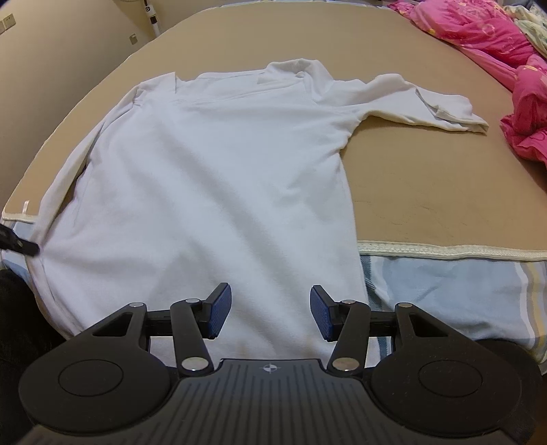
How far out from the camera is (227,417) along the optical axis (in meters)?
0.040

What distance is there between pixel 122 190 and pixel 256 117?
0.705 feet

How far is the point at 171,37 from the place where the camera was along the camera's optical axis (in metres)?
0.772

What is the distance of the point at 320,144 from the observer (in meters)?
0.311

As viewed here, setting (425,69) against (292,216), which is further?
(425,69)

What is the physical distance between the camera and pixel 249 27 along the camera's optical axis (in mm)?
692

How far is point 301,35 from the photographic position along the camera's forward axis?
604 millimetres

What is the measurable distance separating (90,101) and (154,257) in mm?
632

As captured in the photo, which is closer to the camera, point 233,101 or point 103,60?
point 233,101

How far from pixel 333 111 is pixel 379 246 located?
0.717 ft

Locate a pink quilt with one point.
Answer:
(484, 38)

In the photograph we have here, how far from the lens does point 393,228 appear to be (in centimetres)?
26.1

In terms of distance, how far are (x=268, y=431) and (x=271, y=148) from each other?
310 millimetres

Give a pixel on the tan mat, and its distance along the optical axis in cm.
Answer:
[428,178], 29.4 cm

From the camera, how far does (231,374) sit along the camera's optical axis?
5.3 cm

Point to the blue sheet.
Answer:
(443,290)

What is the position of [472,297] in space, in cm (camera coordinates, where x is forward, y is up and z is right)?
(20.5, -7.3, 21.5)

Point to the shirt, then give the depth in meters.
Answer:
(211, 178), 0.301 meters

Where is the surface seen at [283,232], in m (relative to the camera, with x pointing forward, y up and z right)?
(0.257, -0.003, 0.012)

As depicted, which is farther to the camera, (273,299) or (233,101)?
(233,101)

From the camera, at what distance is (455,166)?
0.303 metres
